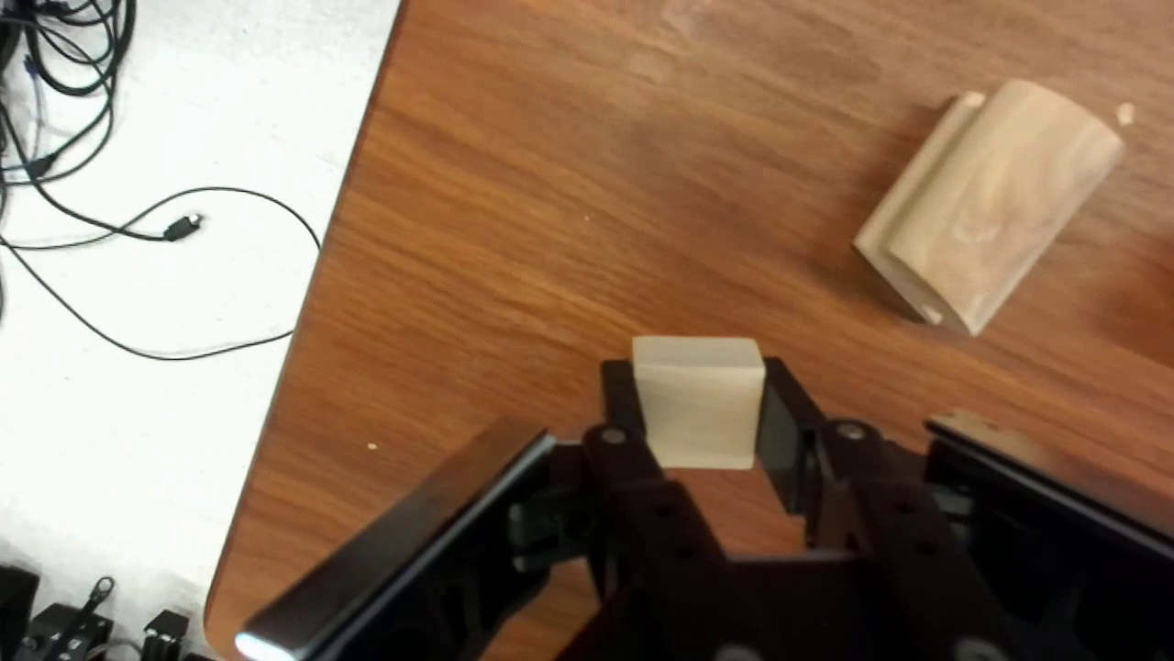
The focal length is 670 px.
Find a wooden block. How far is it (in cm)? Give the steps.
Pixel: (699, 373)
Opposite edges: (696, 468), (698, 337)
Span in pixels = sqrt((698 - 696)**2 + (468 - 337)**2) = 131 px
True span ~ 3.2 cm
Depth = focal length * true span / span in pixels = 670 * 3.2 / 131 = 16.4 cm
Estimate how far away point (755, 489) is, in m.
0.201
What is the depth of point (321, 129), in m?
0.964
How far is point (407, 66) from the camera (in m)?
0.190
